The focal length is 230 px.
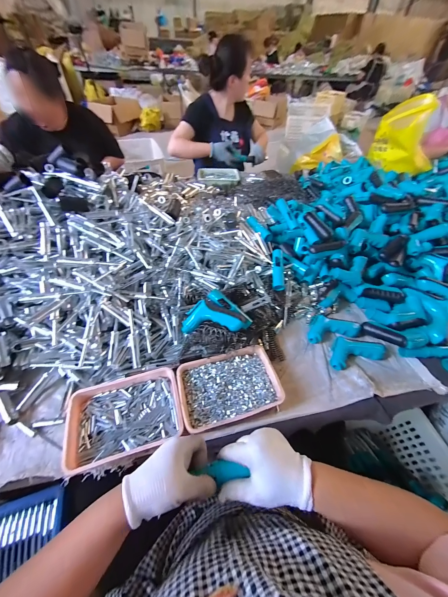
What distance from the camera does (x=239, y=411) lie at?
45.4 centimetres

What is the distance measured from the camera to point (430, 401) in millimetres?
514

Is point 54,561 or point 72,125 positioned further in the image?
point 72,125

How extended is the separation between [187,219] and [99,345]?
1.317 ft

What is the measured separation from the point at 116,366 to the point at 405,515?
525mm

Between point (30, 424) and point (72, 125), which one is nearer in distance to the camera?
point (30, 424)

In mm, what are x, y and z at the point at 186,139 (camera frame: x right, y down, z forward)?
(-204, -857, 1240)

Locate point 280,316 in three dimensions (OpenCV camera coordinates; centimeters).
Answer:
(15.5, 5.0, 62.8)

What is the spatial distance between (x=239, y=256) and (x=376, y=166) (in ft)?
3.198

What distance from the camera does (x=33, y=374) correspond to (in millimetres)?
504

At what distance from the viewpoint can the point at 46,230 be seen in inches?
21.32

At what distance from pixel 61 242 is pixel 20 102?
1.005 meters

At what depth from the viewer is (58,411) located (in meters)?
0.467

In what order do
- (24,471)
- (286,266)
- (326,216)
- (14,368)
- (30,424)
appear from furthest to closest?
(326,216)
(286,266)
(14,368)
(30,424)
(24,471)

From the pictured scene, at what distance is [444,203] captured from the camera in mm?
753

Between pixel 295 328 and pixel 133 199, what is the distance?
58.2cm

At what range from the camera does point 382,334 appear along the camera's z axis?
1.877ft

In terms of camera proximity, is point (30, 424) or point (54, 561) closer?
point (54, 561)

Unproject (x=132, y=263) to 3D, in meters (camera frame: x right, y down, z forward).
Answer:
(-0.237, -0.092, 0.598)

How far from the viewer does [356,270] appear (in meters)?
0.660

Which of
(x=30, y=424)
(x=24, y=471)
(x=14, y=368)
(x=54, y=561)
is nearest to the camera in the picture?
(x=54, y=561)

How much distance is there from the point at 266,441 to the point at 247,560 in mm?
120

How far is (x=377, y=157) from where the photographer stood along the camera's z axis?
108.7 centimetres
